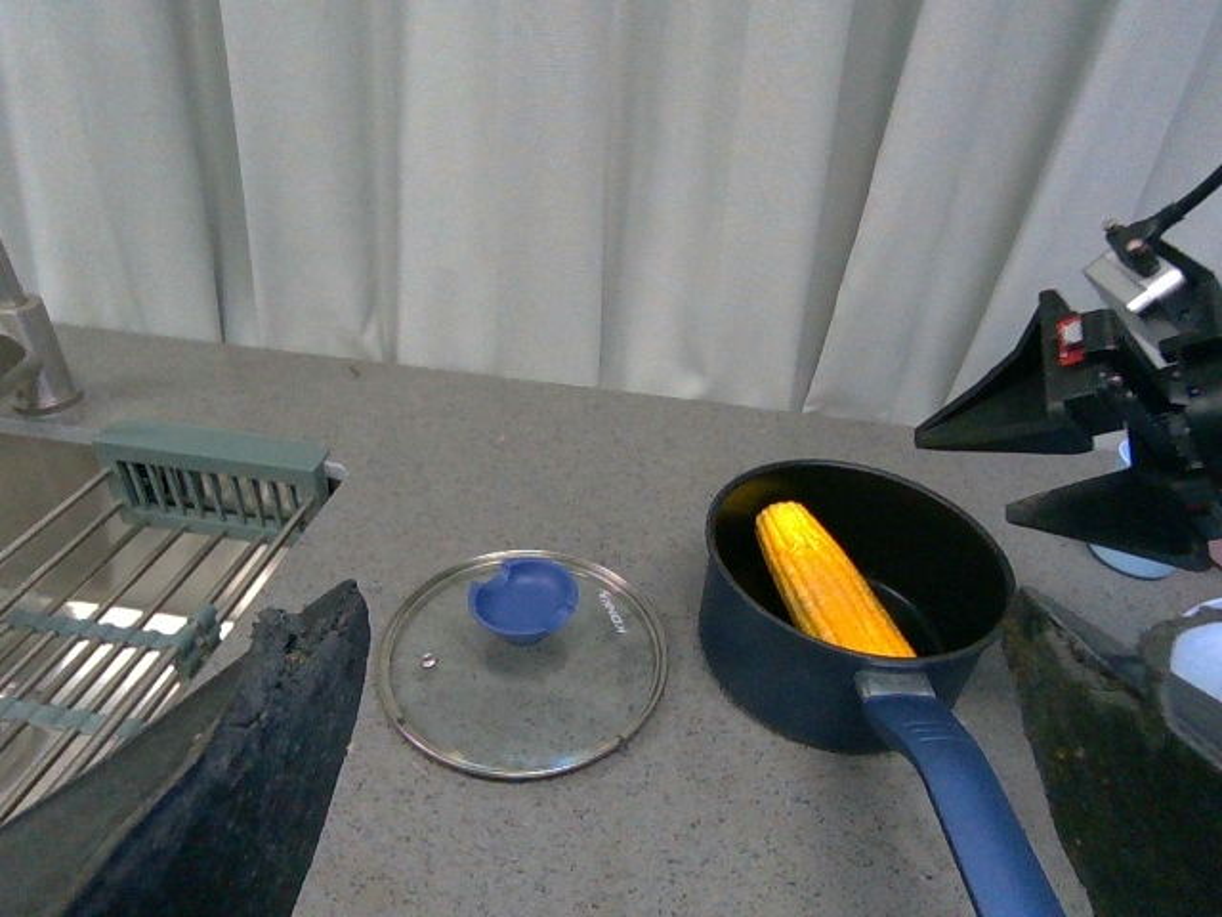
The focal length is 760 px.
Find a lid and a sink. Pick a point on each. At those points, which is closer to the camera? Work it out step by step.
Lid: at (520, 663), depth ≈ 44.8 cm
Sink: at (115, 612), depth ≈ 58.5 cm
Comparison: 44.8 < 58.5
Closer: lid
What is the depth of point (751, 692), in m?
0.41
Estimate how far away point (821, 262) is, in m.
0.65
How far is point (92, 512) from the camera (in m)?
0.65
